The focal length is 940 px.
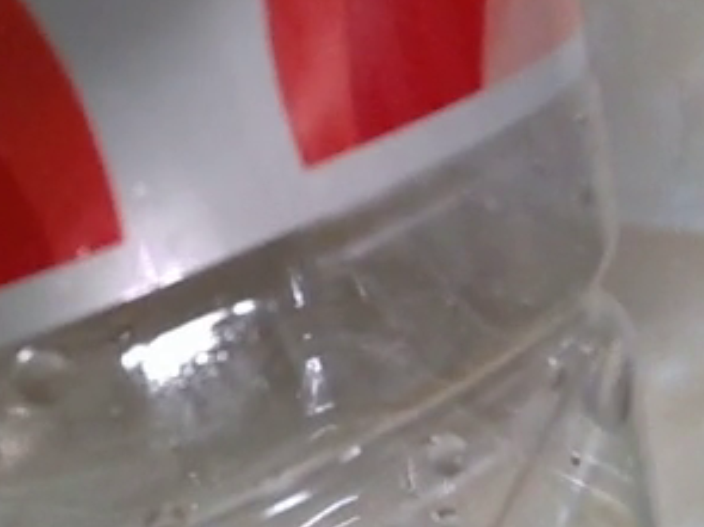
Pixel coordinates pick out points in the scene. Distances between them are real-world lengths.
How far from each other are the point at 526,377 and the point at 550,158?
28mm

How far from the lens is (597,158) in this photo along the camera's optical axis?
0.115 metres

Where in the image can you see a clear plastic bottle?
(204, 442)

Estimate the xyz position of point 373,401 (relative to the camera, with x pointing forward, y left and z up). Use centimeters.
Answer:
(11.2, -0.2, -1.6)

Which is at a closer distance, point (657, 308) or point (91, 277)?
point (91, 277)

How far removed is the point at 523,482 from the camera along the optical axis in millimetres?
116

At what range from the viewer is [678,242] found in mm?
122

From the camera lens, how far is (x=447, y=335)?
0.382 ft

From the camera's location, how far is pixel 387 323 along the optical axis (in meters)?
0.114

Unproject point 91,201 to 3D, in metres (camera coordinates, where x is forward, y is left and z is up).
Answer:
(0.100, 0.028, 0.007)

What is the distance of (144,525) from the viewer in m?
0.097

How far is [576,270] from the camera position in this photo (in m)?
0.119

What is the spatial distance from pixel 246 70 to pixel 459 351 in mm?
43

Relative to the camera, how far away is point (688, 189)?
120mm

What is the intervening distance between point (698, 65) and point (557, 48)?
19 millimetres

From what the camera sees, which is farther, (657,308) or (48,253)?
(657,308)
